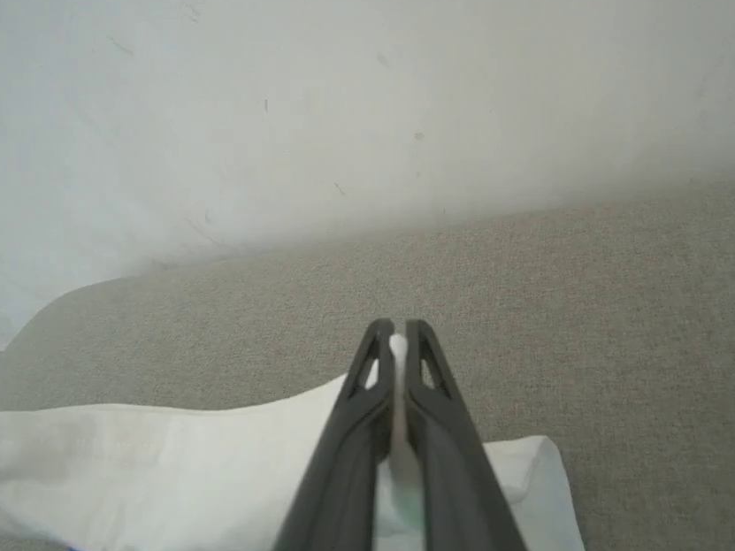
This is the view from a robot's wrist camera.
Can you tell how far point (225, 463) is from the camera?
A. 14.7 centimeters
B. 23.9 centimeters
C. 62.9 centimeters
D. 38.8 centimeters
A
How far away does point (204, 26) sit from the point where this was shot?
A. 42.1 centimeters
B. 66.4 centimeters
A
Looking at this photo, what's the depth of point (149, 128)?
A. 112.4 centimeters
B. 233.4 centimeters
C. 54.1 centimeters
D. 484.7 centimeters
C
What's the depth of point (511, 106) in this frame?
A. 23.9 centimeters
B. 41.3 centimeters
B
Determine the distance from point (3, 322) to point (204, 26).
A. 175.2 centimeters
B. 112.7 centimeters
C. 272.1 centimeters
B
If I drew a straight line from point (511, 106) to point (225, 463), how long would it be?
A. 129.5 centimeters
B. 39.8 centimeters
C. 233.6 centimeters
D. 71.8 centimeters
B
Is point (3, 322) or point (225, 372) the nearer one?
A. point (225, 372)
B. point (3, 322)
A
Depth reading at point (168, 137)?
A. 14.2 centimeters
B. 34.8 centimeters
C. 22.2 centimeters
D. 54.5 centimeters
D
